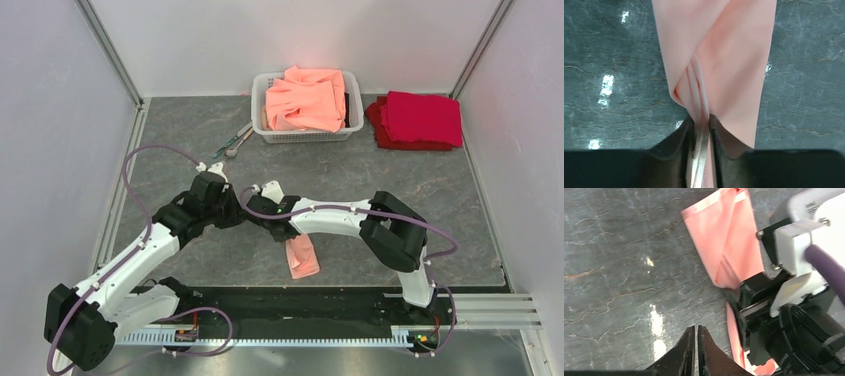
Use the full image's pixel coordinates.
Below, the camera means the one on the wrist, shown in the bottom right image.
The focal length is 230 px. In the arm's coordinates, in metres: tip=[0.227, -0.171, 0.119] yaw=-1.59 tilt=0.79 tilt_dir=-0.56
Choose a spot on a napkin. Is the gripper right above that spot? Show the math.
Napkin: at (724, 227)
Spot straight below the gripper: (649, 301)
Gap right in the picture ≈ 0.086 m
Gap up in the picture ≈ 0.078 m
Picture right, in the arm's axes = (cos(yaw), sin(yaw)) = (cos(-1.59), sin(-1.59)) = (-0.019, -1.000)
Picture up, in the arm's axes = (-sin(yaw), cos(yaw)) = (1.000, -0.019)
Move = gap right × picture right + gap up × picture up = 0.086 × (-0.019, -1.000) + 0.078 × (1.000, -0.019) = (0.076, -0.087) m
Goal = tip + move = (0.227, -0.171) + (0.076, -0.087) = (0.303, -0.258) m
Length of the move = √(0.076² + (-0.087)²) = 0.116 m
Lined up (within 0.02 m)? 0.116 ≥ 0.02, so no
